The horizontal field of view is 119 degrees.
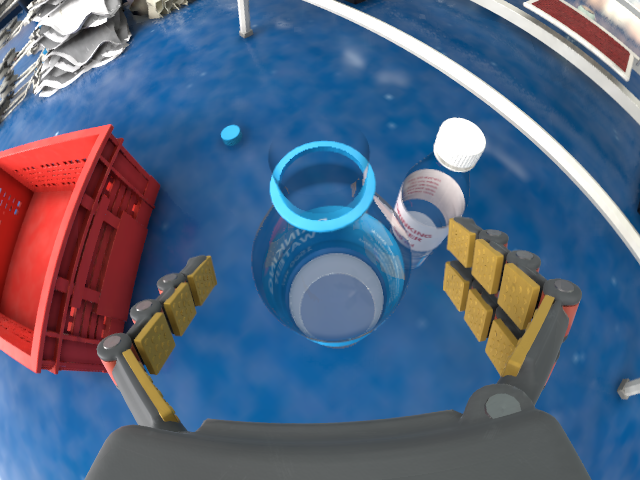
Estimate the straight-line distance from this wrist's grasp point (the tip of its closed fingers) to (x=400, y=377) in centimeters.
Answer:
25.0

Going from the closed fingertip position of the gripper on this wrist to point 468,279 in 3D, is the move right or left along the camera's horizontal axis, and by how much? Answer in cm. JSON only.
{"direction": "right", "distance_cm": 7.0}

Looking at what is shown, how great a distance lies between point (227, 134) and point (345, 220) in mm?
452

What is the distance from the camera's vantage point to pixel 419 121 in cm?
48.0

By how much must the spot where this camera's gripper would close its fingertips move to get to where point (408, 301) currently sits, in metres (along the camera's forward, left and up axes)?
(0.207, -0.107, -0.066)

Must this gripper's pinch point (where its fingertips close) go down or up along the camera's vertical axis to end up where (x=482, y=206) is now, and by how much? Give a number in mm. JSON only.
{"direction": "up", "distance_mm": 62}

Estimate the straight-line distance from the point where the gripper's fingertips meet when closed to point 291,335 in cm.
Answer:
23.2

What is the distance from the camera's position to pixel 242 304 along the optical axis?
0.39 metres

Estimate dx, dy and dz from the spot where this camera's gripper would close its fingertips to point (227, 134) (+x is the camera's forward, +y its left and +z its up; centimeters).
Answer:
(30.9, 15.9, 18.8)

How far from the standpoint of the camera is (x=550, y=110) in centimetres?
48.4

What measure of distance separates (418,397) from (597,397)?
308 mm

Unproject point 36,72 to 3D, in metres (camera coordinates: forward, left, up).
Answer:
(0.652, 1.019, 0.602)

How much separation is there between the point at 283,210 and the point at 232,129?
1.464ft

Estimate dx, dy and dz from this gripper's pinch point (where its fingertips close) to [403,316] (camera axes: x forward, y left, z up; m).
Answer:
(0.201, -0.099, -0.083)

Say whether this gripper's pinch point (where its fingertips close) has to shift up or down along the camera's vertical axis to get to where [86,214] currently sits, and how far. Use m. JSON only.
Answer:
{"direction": "up", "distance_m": 0.044}

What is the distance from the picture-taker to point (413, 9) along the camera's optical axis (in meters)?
0.63

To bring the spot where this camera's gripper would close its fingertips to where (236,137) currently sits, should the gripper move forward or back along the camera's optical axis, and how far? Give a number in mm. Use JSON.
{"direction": "forward", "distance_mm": 308}

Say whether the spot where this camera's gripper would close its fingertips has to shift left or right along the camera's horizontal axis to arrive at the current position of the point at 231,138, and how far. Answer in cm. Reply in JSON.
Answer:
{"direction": "left", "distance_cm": 15.0}

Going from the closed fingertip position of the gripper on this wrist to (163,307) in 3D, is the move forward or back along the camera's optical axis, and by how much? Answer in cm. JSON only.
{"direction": "back", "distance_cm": 4.6}

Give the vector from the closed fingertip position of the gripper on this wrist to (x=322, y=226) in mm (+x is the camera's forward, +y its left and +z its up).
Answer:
(-77, 4, 16)
